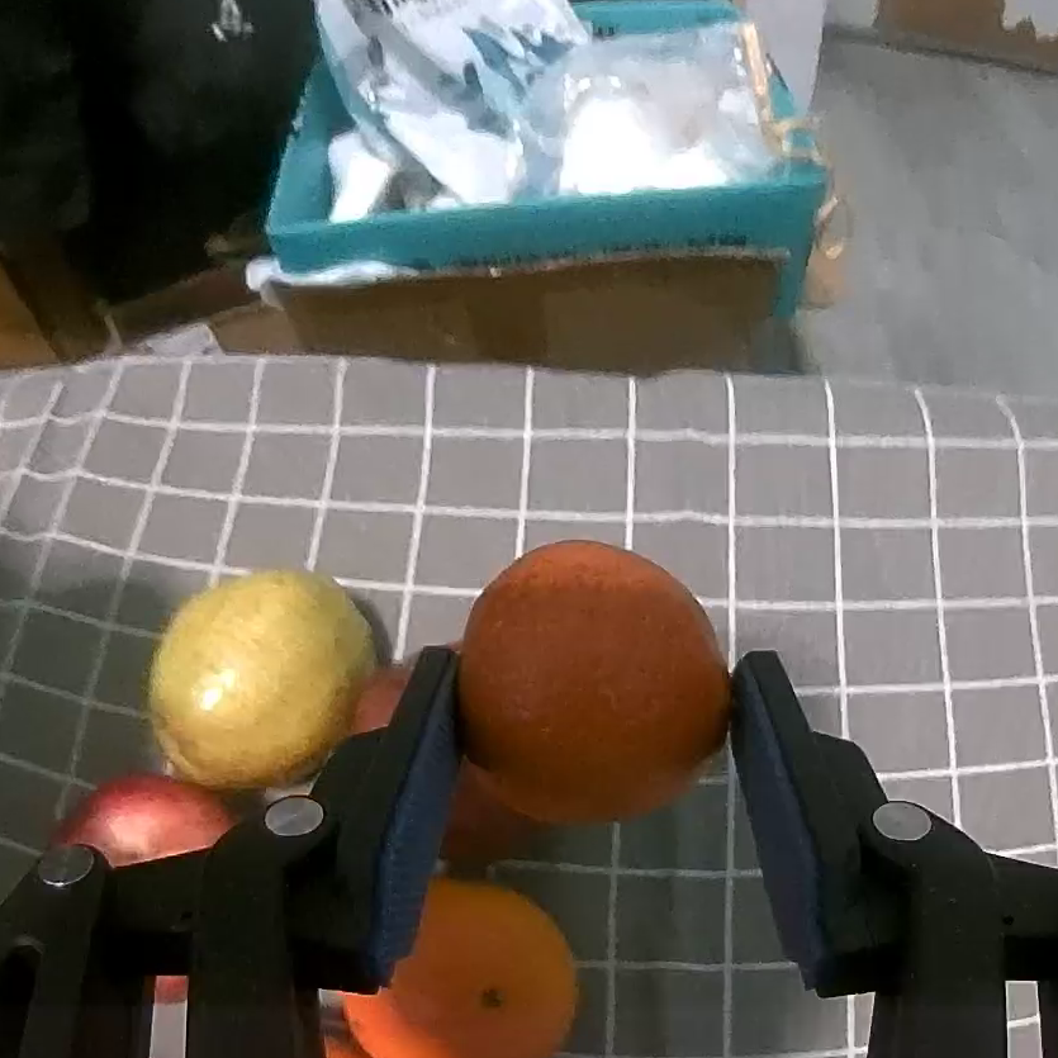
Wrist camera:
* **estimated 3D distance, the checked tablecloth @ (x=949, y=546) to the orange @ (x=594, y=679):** 9 inches
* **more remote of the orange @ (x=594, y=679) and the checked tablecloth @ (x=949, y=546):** the checked tablecloth
